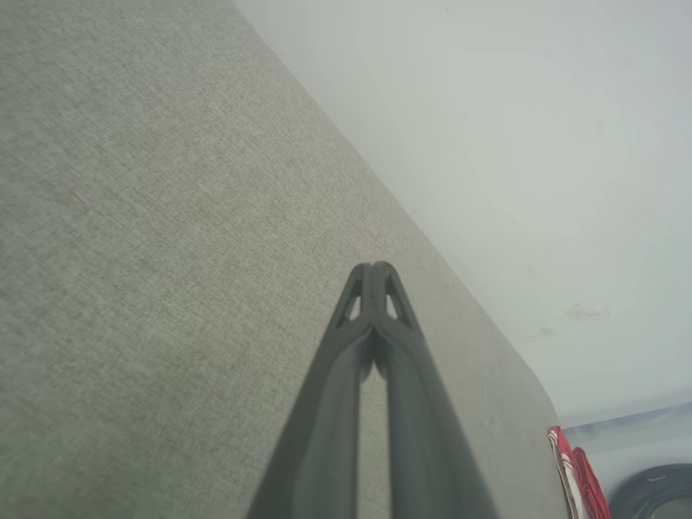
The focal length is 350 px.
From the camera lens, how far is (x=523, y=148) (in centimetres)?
58.7

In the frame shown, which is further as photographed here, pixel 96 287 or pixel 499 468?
pixel 499 468

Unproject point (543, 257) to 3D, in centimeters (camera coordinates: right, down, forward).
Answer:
(42.9, -0.4, 72.1)

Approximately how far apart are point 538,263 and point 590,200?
0.171 m

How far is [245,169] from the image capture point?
0.821ft

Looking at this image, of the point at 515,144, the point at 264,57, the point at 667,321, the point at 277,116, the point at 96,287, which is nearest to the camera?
the point at 96,287

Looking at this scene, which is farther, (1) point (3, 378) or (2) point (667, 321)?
(2) point (667, 321)

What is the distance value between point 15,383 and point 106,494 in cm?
5.2

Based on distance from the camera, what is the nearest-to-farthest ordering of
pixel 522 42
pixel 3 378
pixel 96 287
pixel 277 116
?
1. pixel 3 378
2. pixel 96 287
3. pixel 277 116
4. pixel 522 42

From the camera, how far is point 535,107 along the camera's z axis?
0.543 meters

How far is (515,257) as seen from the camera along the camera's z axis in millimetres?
735

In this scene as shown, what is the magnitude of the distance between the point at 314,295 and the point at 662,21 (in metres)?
0.641

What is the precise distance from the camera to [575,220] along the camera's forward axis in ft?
2.142

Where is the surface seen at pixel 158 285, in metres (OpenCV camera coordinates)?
(-0.088, 0.012, 0.177)

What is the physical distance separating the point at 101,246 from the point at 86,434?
0.251ft

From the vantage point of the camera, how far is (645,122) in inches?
20.47

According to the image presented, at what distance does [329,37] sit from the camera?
0.546 meters

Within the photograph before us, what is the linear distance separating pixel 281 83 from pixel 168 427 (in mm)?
310

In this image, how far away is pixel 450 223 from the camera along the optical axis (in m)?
0.713

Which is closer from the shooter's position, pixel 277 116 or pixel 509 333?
pixel 277 116

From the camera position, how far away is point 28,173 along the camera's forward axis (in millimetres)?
156

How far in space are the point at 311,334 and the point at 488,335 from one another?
0.329 m

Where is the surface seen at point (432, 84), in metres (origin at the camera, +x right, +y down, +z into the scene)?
(0.143, -0.289, 0.556)
